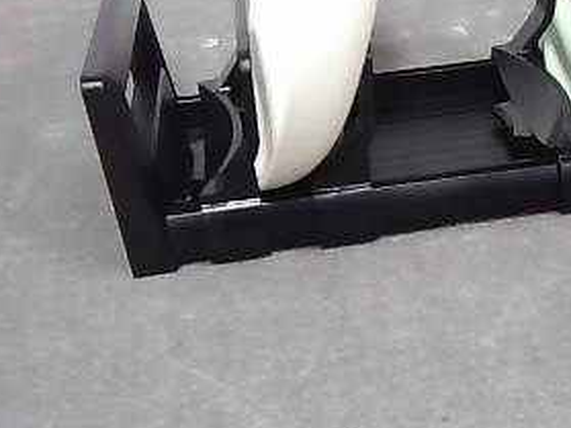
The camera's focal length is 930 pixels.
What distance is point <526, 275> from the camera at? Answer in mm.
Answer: 328mm
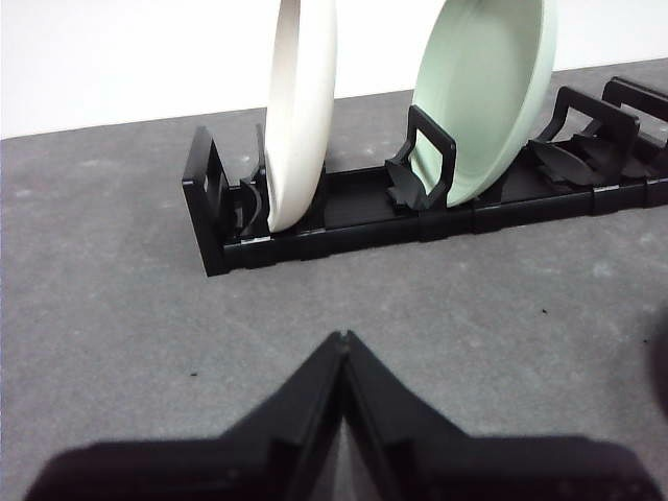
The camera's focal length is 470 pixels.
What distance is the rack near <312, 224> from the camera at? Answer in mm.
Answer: 360mm
